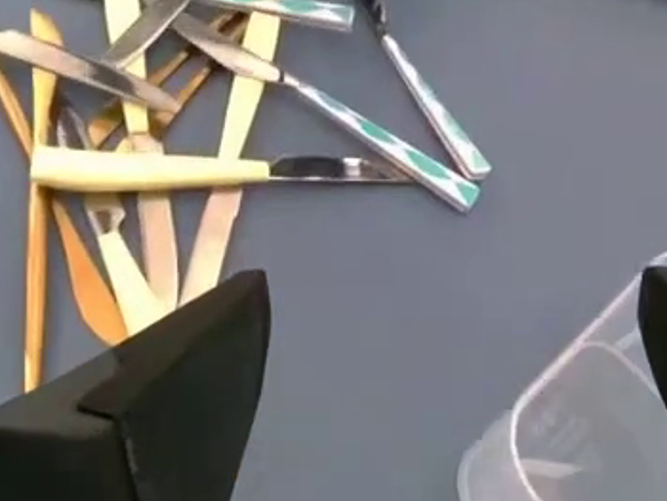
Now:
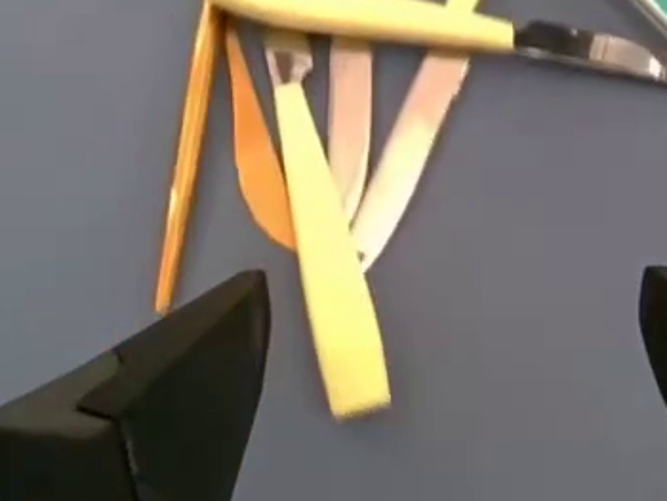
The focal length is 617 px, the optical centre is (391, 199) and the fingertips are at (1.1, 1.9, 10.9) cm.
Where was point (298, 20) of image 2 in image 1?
[109, 185]
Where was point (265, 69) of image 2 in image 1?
[88, 225]
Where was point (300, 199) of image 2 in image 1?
[130, 313]
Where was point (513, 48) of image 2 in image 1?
[270, 178]
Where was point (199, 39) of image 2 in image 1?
[31, 211]
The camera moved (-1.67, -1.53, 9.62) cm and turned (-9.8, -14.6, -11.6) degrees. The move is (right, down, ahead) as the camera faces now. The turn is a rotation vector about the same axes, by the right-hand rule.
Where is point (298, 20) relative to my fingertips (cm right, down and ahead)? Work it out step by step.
Same point in image 1: (109, 185)
Lens distortion: small
Without the rotation = (109, 185) rotated by (9.8, 14.6, 11.6) degrees = (296, 45)
Parallax in y = 45 - 20 = 25 px
Pixels from centre = 45 - 199 = -154 px
Depth = (focal length * move down - pixels from centre * move ahead) / parallax = (617 * (-1.53) - (-154) * 9.62) / 25 = (-944.01 - (-1481.48)) / 25 = 537.47 / 25 = 21.5 cm
Right of the camera = (x - centre x) * depth / focal length = (298 - 391) * 21.5 / 617 = -3.2 cm
Down from the camera = (y - centre y) * depth / focal length = (20 - 199) * 21.5 / 617 = -6.2 cm
Offset = (right, down, depth) - fingertips = (-3.2, -6.2, 21.5) - (1.1, 1.9, 10.9) = (-4.3, -8.1, 10.6) cm
Between the fingers? no
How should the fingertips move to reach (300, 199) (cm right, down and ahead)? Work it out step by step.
Same point in image 1: (130, 313)
Lens distortion: small
Without the rotation = (130, 313) rotated by (9.8, 14.6, 11.6) degrees = (296, 167)
Parallax in y = 167 - 199 = -32 px
Pixels from centre = 167 - 199 = -32 px
Depth = (focal length * move down - pixels from centre * move ahead) / parallax = (617 * (-1.53) - (-32) * 9.62) / (-32) = (-944.01 - (-307.84)) / (-32) = -636.17 / (-32) = 19.9 cm
Right of the camera = (x - centre x) * depth / focal length = (300 - 391) * 19.9 / 617 = -2.9 cm
Down from the camera = (y - centre y) * depth / focal length = (199 - 199) * 19.9 / 617 = 0.0 cm
Offset = (right, down, depth) - fingertips = (-2.9, 0.0, 19.9) - (1.1, 1.9, 10.9) = (-4.0, -1.9, 9.0) cm
Between the fingers? no
